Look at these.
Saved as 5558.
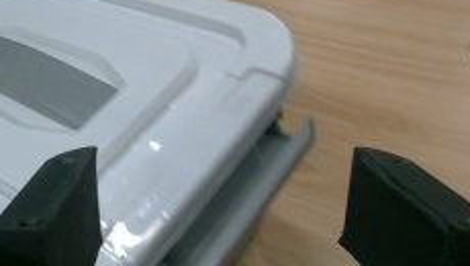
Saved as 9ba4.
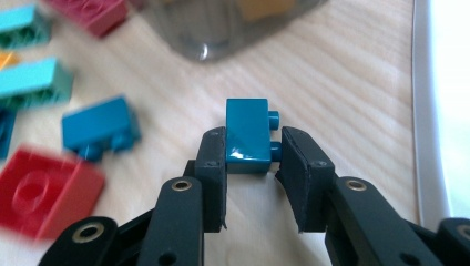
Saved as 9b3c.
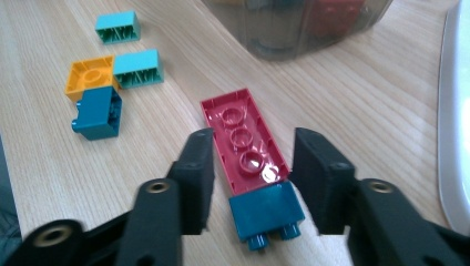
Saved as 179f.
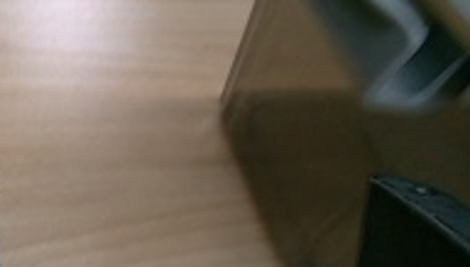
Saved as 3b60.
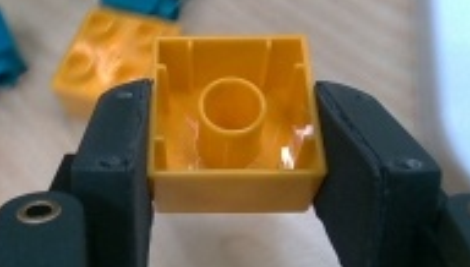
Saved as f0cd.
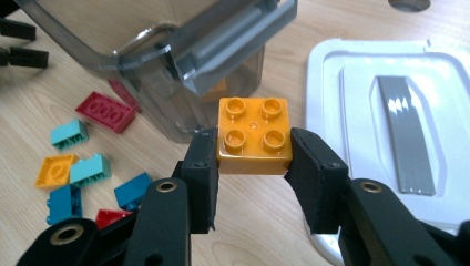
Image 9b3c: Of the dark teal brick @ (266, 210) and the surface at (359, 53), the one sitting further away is the surface at (359, 53).
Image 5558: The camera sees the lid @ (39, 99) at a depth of 0.206 m.
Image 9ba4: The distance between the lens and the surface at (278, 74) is 0.136 m.
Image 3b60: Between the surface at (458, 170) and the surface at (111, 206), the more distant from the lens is the surface at (458, 170).
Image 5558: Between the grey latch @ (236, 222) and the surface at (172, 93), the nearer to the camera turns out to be the grey latch @ (236, 222).
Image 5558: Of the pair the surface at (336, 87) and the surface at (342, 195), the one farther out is the surface at (336, 87).
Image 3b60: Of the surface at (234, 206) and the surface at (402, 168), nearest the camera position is the surface at (402, 168).
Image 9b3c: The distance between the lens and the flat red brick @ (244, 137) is 0.140 m.
